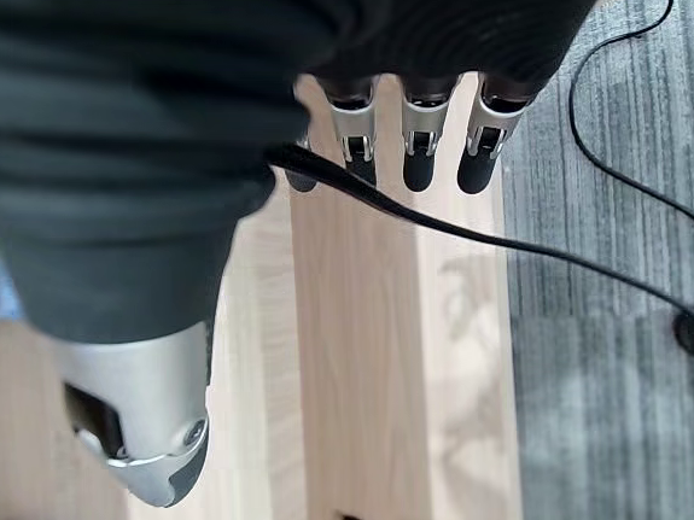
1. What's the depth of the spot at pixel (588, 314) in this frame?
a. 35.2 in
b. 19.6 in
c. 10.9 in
b
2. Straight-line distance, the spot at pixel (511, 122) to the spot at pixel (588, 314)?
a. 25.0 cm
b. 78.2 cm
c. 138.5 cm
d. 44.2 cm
d
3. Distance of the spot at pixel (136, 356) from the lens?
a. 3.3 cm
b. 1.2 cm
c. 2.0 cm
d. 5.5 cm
d
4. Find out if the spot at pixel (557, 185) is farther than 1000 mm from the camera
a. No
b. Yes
a
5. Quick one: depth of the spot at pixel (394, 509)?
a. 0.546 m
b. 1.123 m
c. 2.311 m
a
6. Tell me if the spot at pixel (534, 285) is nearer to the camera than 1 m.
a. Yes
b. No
a
